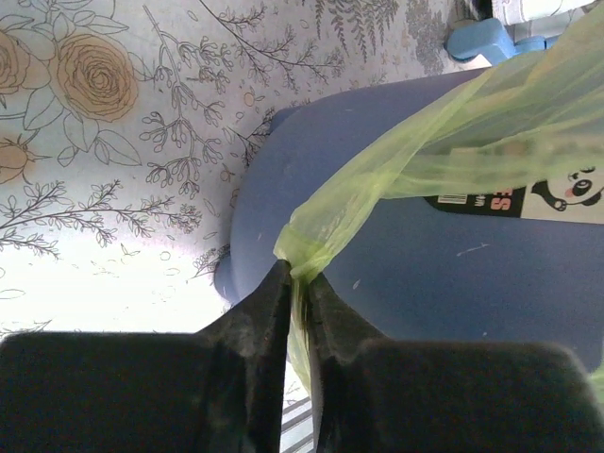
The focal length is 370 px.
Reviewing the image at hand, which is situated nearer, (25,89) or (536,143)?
(536,143)

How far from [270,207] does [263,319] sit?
0.112 m

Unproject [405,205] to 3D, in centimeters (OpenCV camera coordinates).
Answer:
(3.9, -1.0, 13.8)

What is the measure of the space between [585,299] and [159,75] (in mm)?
208

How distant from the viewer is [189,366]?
1.28 inches

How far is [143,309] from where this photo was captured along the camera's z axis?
0.212 m

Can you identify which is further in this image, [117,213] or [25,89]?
[117,213]

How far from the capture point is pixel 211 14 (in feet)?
0.697

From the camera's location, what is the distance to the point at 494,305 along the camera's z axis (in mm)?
116

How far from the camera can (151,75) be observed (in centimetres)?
19.2

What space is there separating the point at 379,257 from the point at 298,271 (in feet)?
0.108

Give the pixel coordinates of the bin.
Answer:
[406,284]

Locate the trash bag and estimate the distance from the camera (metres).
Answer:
[425,156], 0.134 metres

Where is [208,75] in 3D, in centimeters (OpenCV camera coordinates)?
(-5.6, -9.3, 21.8)

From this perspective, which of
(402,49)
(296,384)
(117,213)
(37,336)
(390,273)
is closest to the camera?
(37,336)

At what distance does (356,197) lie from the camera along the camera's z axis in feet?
0.448

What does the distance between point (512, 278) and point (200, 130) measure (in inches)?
7.16

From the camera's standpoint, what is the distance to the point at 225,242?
0.248 meters

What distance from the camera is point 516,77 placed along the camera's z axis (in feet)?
0.411
